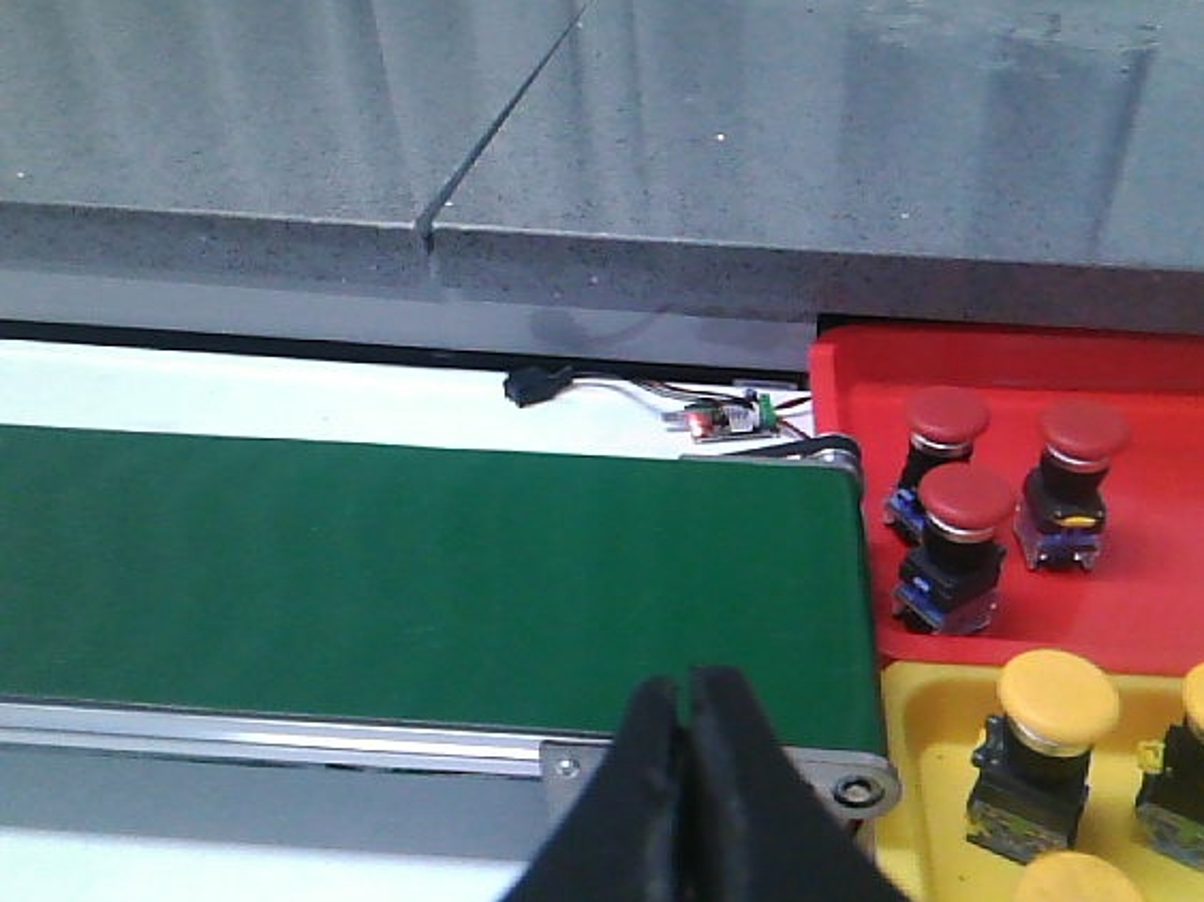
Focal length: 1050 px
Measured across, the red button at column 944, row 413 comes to 35 mm.
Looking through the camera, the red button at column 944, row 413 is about 464 mm away.
